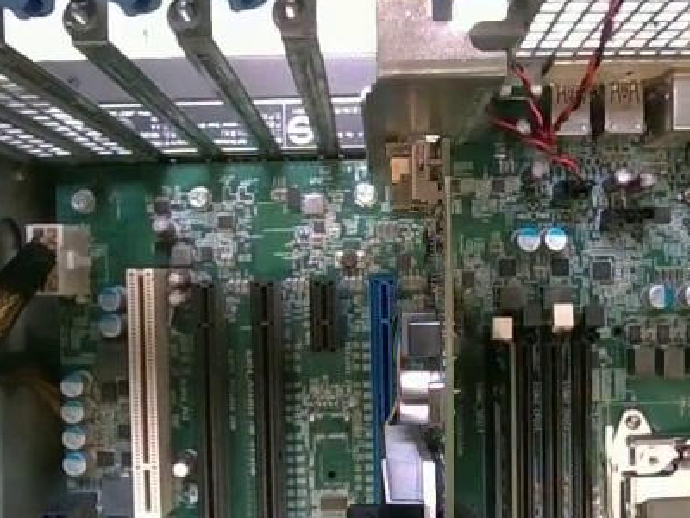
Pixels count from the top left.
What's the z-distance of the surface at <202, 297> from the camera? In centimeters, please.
23.4 cm, roughly.
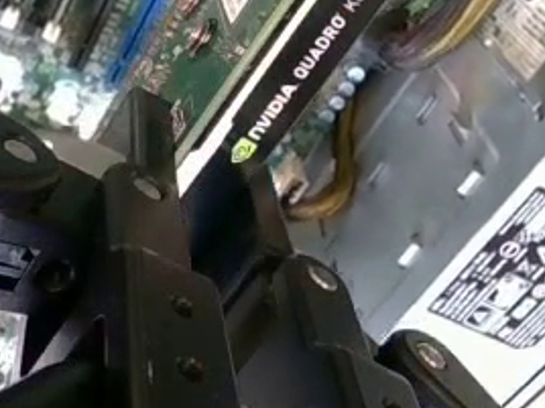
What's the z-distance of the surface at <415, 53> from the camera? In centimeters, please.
33.3 cm, roughly.
